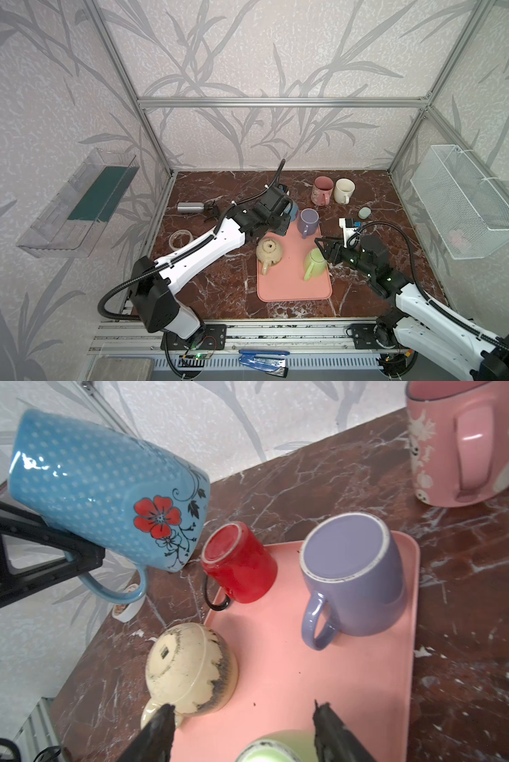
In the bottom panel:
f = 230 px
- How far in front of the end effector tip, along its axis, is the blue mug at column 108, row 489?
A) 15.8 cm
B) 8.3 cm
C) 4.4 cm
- B
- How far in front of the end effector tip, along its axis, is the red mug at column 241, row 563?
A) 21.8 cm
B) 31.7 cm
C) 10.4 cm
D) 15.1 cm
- A
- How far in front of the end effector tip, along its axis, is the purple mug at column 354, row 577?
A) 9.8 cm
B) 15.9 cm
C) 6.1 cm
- A
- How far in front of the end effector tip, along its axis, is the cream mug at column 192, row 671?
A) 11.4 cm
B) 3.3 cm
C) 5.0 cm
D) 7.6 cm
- A
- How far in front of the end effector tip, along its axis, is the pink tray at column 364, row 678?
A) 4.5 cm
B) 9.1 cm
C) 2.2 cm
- B
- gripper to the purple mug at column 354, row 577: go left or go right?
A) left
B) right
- B
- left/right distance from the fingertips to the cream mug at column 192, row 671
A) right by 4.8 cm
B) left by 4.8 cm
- B
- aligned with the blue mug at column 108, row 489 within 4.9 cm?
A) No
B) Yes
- A
